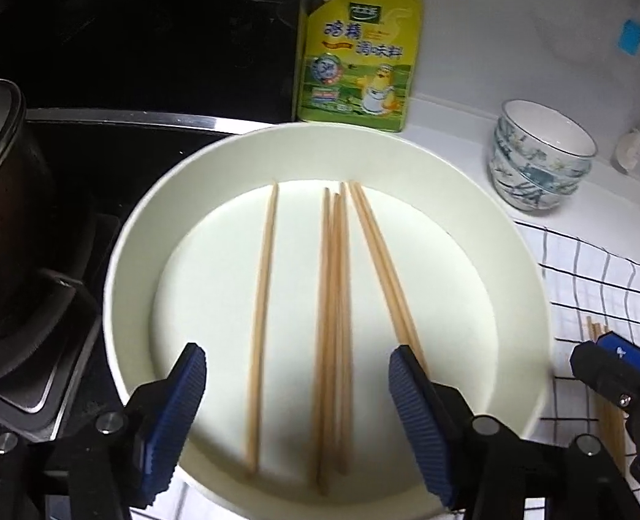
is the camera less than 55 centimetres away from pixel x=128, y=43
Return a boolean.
true
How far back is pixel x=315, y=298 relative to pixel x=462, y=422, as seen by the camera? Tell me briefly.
From the viewpoint, pixel x=315, y=298 is farther than pixel x=462, y=422 by approximately 19.2 centimetres.
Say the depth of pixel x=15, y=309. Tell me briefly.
The distance between the lens and pixel x=15, y=309 is 20.7 centimetres.
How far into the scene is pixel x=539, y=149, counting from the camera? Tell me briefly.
Along the camera's viewing axis, pixel x=539, y=149 is 31.1 centimetres out.
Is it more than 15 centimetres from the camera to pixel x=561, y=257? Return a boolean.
true
